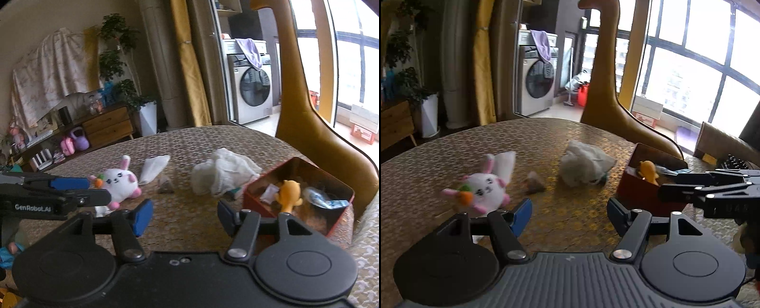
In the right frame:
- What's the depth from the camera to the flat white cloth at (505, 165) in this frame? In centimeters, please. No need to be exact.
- approximately 43 cm
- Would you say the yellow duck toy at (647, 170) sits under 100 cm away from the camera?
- yes
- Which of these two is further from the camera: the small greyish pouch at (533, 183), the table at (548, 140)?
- the table
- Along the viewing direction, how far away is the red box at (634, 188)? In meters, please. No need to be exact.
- approximately 0.40 m
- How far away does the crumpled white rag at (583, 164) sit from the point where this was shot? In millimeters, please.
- approximately 434 mm
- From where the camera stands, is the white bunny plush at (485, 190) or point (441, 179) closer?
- the white bunny plush at (485, 190)
